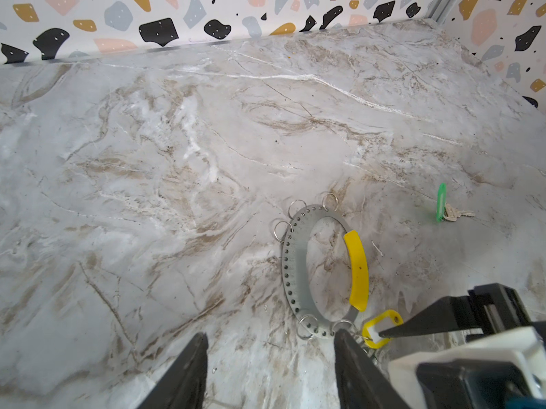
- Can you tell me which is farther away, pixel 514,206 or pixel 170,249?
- pixel 514,206
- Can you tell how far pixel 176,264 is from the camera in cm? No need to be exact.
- ~22 cm
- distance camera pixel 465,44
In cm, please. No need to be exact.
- ~59 cm
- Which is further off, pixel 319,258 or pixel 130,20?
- pixel 130,20
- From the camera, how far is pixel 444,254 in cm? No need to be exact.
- ~28 cm
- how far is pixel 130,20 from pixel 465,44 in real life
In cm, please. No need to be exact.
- ~74 cm
